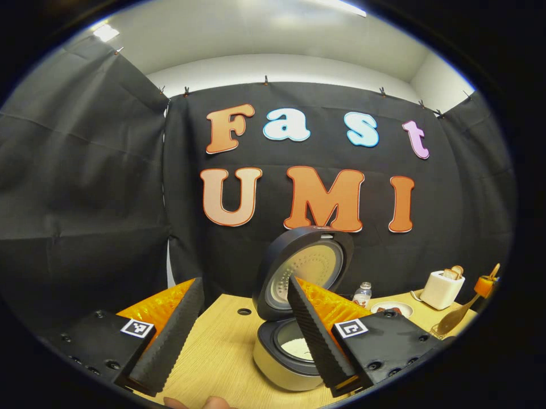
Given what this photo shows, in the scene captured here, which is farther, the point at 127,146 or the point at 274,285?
the point at 127,146

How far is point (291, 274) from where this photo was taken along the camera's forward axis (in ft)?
1.046

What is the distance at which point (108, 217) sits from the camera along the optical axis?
464 millimetres

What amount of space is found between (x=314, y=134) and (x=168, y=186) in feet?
2.611

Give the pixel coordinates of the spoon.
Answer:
(454,317)

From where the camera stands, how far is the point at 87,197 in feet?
1.200

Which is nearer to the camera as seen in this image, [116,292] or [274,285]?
[274,285]

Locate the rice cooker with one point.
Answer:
(285,364)

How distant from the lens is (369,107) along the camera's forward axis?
0.771 metres

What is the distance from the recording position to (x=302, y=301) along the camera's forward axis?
109 millimetres

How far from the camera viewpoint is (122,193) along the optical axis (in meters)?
0.546

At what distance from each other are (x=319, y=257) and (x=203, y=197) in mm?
687

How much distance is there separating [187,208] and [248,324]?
26.87 inches

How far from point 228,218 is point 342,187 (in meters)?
0.537

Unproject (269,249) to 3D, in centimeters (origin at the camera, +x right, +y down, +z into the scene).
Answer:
(-0.4, 8.6, 29.8)

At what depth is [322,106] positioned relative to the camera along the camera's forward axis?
0.795 metres

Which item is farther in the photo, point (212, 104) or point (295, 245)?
point (212, 104)

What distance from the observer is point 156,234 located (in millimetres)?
741

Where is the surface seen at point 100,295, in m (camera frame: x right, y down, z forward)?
(-0.598, 0.381, 0.347)
